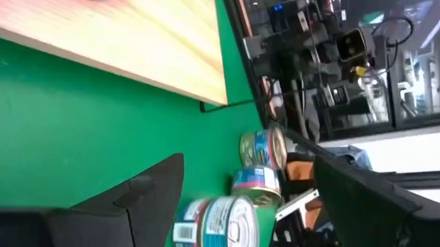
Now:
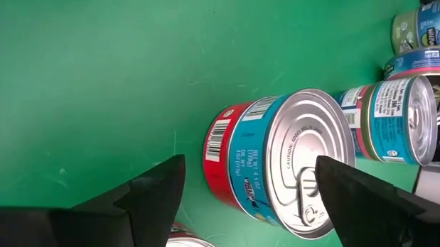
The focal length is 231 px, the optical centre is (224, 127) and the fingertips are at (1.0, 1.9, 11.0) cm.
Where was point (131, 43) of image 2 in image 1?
out of view
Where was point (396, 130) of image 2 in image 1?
out of view
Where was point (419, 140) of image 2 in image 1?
out of view
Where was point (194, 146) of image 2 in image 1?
out of view
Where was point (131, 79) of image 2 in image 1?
out of view
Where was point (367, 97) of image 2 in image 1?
[203, 213]
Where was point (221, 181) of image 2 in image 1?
out of view
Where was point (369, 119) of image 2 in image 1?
[203, 235]
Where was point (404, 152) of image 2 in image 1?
out of view
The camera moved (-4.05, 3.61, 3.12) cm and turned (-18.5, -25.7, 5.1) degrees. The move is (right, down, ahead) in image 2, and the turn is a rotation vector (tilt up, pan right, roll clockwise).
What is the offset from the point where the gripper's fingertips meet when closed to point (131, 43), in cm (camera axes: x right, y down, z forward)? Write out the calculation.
In image 1: out of view, so can't triangulate
Estimated depth ≈ 13.6 cm
Right of the camera = (x − centre x) × depth / focal length = (131 − 224) × 13.6 / 231 = -5.5 cm
Down from the camera = (y − centre y) × depth / focal length = (43 − 127) × 13.6 / 231 = -4.9 cm
From the fingertips = (right, down, depth) − fingertips = (-5.5, -4.9, 13.6) − (1.0, 1.9, 11.0) = (-6.5, -6.8, 2.6) cm
Would the fingertips close on that exact spot? no
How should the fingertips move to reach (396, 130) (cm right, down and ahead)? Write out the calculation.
In image 1: out of view, so can't triangulate
Estimated depth ≈ 19.8 cm
Right of the camera ≈ 15.0 cm
Down from the camera ≈ 0.3 cm
From the fingertips = (right, down, depth) − fingertips = (15.0, 0.3, 19.8) − (1.0, 1.9, 11.0) = (14.0, -1.6, 8.8) cm
Would the fingertips close on that exact spot? no
